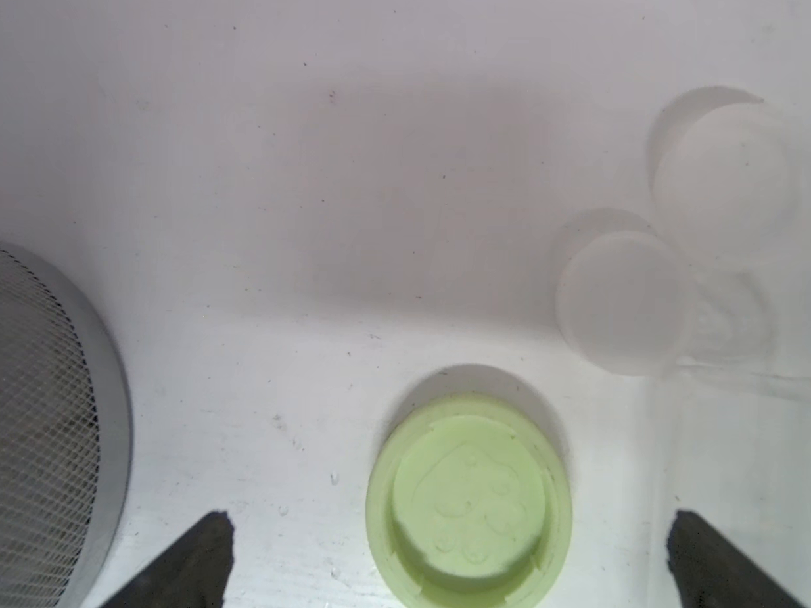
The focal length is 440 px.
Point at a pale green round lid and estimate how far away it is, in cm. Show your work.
Pixel: (468, 502)
Endpoints: (366, 512), (571, 512)
Size in the image = 571 - 366 = 205 px
Physical size ≈ 7.9 cm
Distance = focal length × physical size / size in the image = 440 × 7.9 / 205 = 17.0 cm
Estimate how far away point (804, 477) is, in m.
0.18
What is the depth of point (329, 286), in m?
0.20
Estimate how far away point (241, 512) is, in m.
0.18
